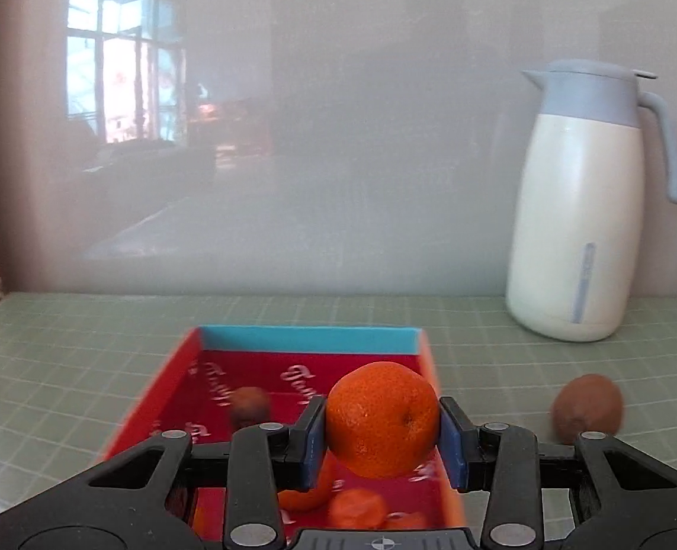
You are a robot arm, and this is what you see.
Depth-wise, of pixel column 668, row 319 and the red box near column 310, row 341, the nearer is the red box near column 310, row 341.
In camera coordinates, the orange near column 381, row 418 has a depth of 4.6 inches.
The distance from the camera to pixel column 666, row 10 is 13.8 inches.
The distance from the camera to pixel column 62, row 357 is 14.7 inches.
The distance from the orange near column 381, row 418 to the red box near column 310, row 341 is 7.7 inches.
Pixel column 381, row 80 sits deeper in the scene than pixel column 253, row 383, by 4.6 inches.
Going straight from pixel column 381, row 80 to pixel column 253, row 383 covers 13.0 inches.
